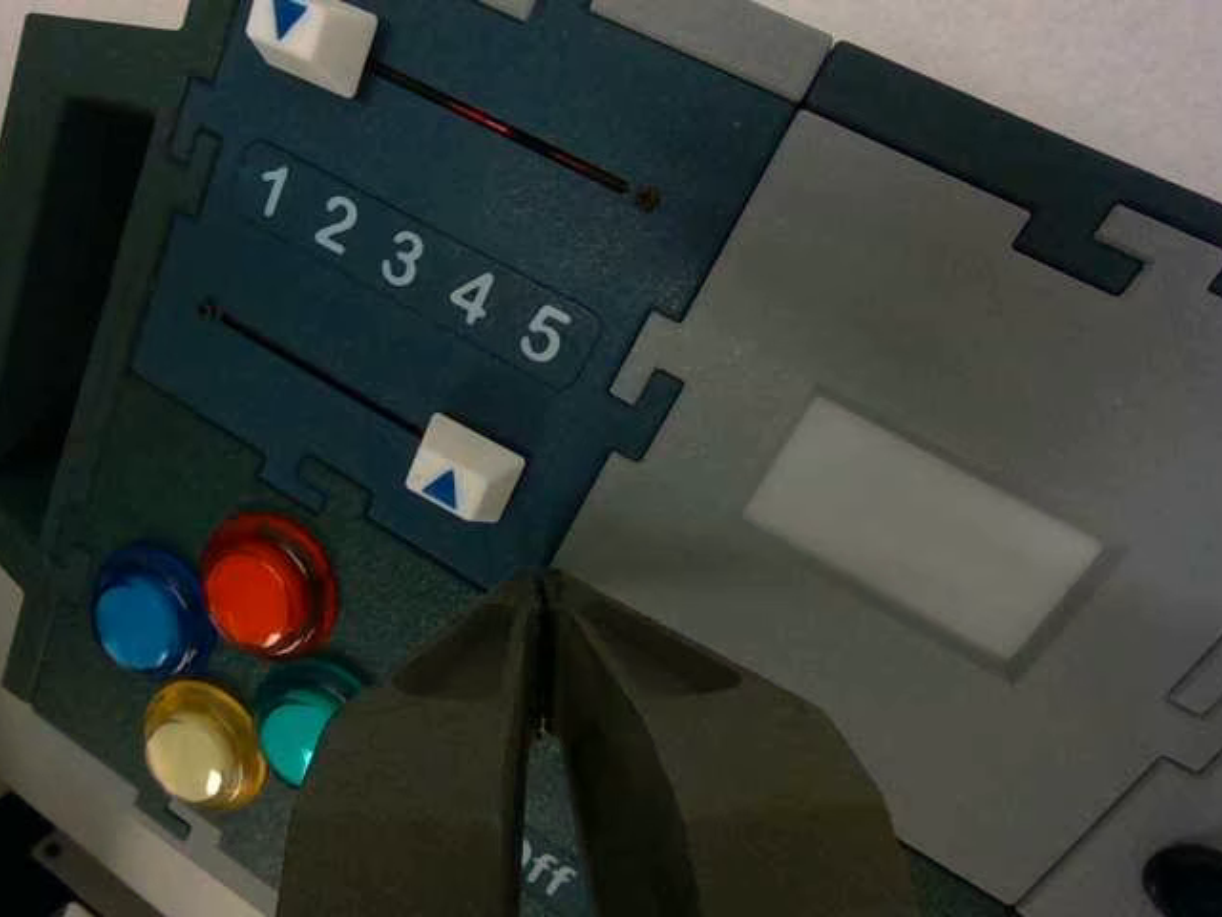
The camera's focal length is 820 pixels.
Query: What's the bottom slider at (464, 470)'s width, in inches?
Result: Approx. 0.8 inches.
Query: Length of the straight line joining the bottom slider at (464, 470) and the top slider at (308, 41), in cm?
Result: Approx. 7.4 centimeters.
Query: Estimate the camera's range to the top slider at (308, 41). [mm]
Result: Approx. 130 millimeters.
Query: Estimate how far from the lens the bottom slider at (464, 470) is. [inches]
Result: Approx. 5.5 inches.
